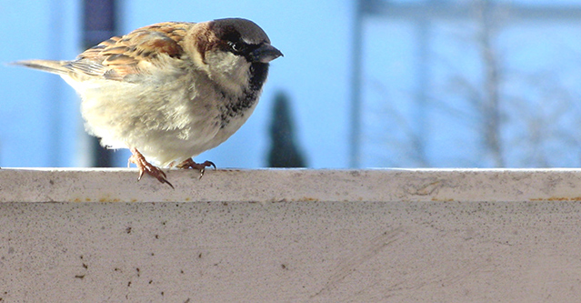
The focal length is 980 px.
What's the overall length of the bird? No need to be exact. 0.14m
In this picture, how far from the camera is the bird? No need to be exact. 0.48m
